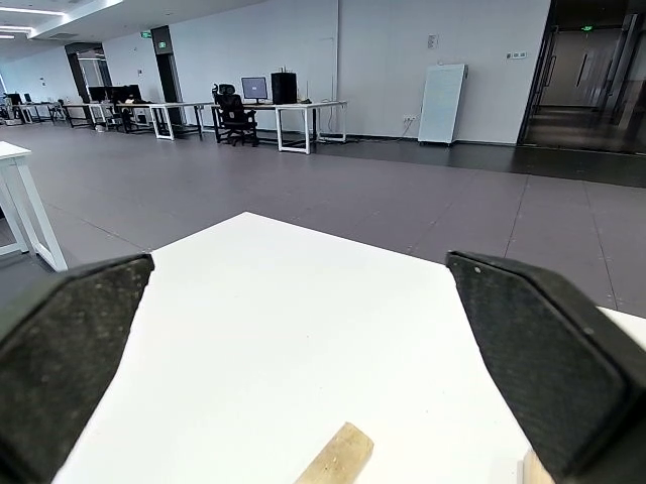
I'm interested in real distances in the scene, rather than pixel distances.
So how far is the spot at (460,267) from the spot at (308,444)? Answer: ~20cm
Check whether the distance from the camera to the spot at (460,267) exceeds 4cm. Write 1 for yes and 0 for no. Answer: 1
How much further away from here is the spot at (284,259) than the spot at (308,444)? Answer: ~25cm
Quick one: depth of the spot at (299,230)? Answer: ~57cm
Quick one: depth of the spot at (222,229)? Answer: ~59cm
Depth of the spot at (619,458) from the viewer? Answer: ~4cm
